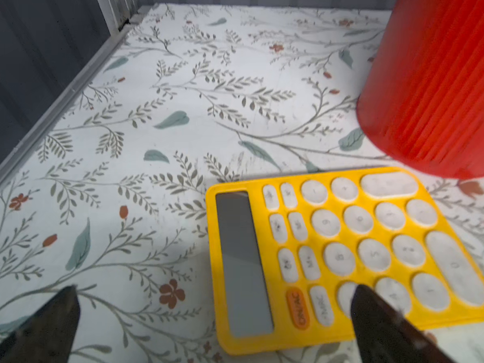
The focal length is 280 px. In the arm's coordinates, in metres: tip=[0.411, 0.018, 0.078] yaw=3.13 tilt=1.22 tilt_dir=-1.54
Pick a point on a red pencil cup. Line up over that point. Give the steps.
Red pencil cup: pixel (483, 40)
Where the gripper would land: (222, 336)
Error right in the image ≈ 0.133 m
Error up in the image ≈ 0.095 m
Image right, in the arm's axes = (cos(yaw), sin(yaw)) = (cos(3.13), sin(3.13)) = (-1.000, 0.012)
Image up, in the arm's axes = (-sin(yaw), cos(yaw)) = (-0.012, -1.000)
Move = error right × image right + error up × image up = 0.133 × (-1.000, 0.012) + 0.095 × (-0.012, -1.000) = (-0.134, -0.093) m
Goal = tip + move = (0.411, 0.018) + (-0.134, -0.093) = (0.277, -0.075) m
Distance to move = √((-0.134)² + (-0.093)²) = 0.163 m
Already lined up (within 0.02 m)? 0.163 ≥ 0.02, so no
